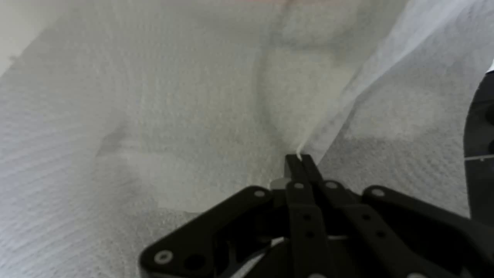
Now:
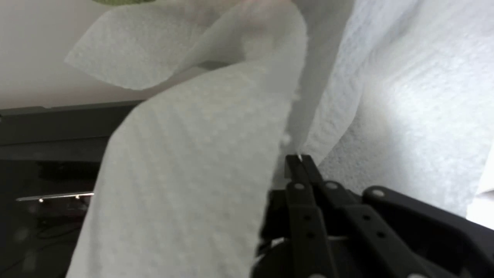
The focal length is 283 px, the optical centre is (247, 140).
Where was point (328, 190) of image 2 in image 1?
on the gripper
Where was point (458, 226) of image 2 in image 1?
on the gripper
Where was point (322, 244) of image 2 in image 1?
on the gripper
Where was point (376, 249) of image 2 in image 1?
on the gripper
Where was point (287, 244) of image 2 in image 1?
on the gripper
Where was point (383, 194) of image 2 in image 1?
on the gripper
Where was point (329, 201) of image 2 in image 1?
on the gripper
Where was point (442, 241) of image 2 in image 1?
on the gripper
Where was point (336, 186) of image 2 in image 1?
on the gripper
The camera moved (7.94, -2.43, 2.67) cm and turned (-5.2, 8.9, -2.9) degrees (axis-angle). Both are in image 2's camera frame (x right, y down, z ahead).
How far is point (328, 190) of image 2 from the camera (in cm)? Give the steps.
Match in image 1: it moves with the camera, so can't triangulate
Depth by eye ≈ 12.4 cm
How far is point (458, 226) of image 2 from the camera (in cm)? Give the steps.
Match in image 1: it moves with the camera, so can't triangulate
Depth by eye ≈ 9.8 cm
